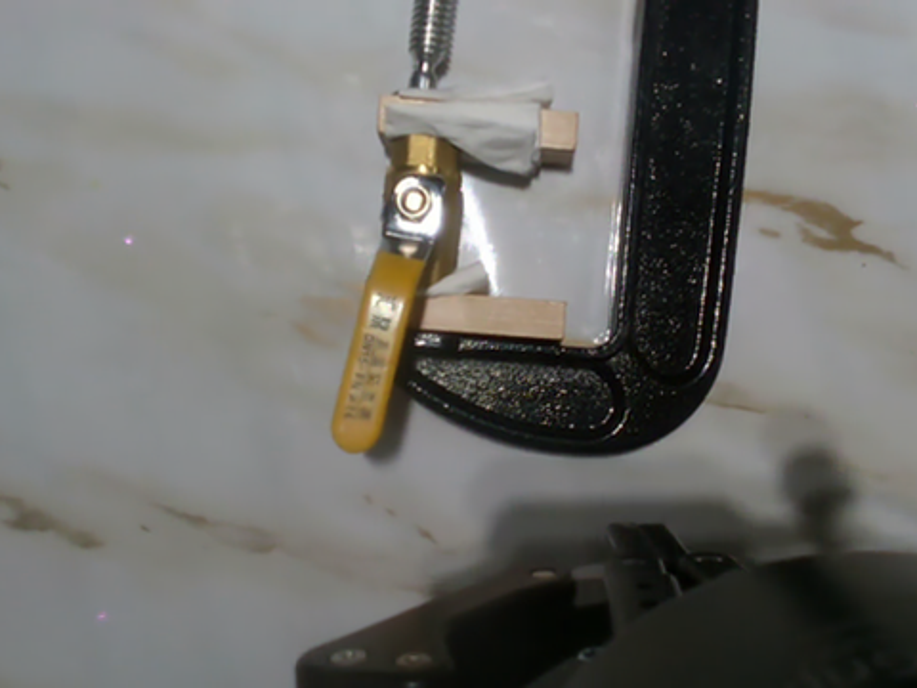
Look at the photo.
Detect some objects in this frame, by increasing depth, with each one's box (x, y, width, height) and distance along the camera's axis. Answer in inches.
1. small wooden block: [418, 296, 147, 46], 12.8 in
2. small wooden block: [378, 96, 201, 70], 12.8 in

